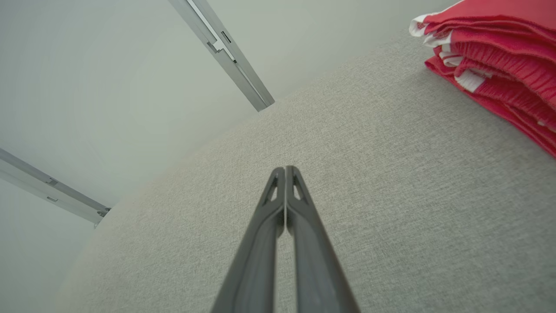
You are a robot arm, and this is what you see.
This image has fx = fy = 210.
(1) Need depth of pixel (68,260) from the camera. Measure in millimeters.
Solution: Looks like 835 mm.
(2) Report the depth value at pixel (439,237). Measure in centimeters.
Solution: 14.4 cm from the camera.
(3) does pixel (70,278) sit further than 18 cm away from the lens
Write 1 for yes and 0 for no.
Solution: 1
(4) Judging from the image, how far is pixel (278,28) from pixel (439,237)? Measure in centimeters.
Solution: Around 62.8 cm.
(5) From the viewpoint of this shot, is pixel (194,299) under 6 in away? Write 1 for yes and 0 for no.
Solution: 0
